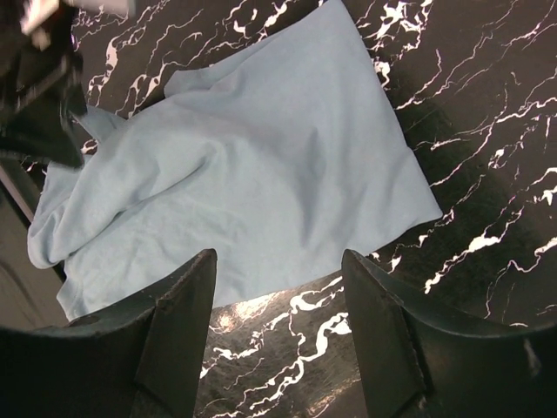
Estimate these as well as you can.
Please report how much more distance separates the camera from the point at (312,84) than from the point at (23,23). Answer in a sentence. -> The front-to-back separation from the point at (23,23) back to the point at (312,84) is 13.0 cm.
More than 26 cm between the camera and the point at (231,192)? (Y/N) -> Y
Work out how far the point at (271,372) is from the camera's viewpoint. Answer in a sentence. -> In camera coordinates, the point at (271,372) has a depth of 36.3 cm.
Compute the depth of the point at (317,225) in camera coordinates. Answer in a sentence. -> Along the camera's viewing axis, the point at (317,225) is 32.2 cm out.
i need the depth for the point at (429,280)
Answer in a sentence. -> From the look of it, the point at (429,280) is 32.9 cm from the camera.
